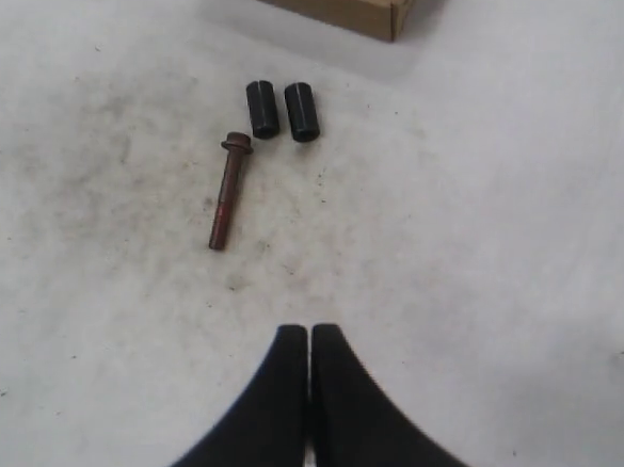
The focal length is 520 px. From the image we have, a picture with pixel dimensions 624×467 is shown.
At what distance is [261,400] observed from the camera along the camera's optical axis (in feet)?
0.28

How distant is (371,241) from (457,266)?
50mm

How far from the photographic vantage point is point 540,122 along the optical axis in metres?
0.32

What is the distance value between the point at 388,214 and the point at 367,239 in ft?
0.07

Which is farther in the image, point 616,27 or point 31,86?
point 31,86

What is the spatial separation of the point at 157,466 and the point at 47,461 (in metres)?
0.07

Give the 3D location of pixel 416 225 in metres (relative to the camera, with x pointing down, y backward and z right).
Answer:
(-0.005, -0.309, 0.062)

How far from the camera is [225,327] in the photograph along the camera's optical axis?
30.9 centimetres

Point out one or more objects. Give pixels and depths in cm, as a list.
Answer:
- sleeve (264, 110): 32.5 cm

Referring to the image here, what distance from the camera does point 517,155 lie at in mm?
311

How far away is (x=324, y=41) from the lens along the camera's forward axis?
350mm

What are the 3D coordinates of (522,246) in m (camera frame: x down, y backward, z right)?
(0.007, -0.297, 0.119)

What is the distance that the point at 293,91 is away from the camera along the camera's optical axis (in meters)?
0.33

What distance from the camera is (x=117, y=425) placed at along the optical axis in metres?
0.30

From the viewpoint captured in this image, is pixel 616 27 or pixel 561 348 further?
pixel 616 27

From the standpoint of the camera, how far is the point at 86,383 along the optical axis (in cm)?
31.2

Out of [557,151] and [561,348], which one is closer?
[561,348]

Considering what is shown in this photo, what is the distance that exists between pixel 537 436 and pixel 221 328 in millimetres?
178
